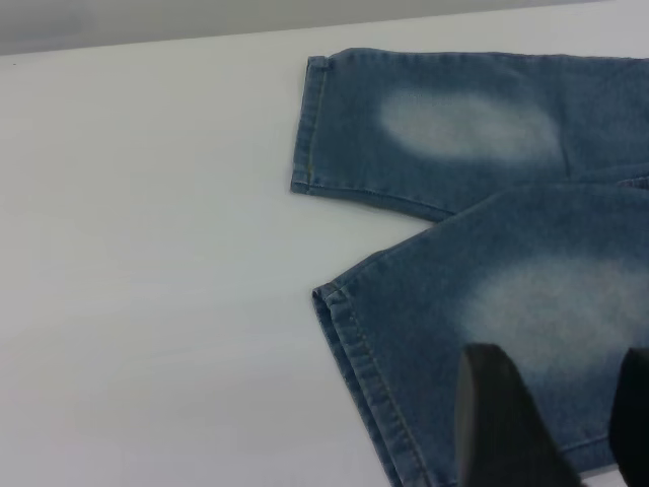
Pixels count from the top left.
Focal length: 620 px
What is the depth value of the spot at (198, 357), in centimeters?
45 cm
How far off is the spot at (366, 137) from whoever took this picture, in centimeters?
59 cm
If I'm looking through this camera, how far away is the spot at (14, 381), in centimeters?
44 cm
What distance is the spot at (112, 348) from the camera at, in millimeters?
457 mm
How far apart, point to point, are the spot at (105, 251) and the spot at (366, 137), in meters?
0.25 m
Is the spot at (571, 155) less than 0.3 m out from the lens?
no
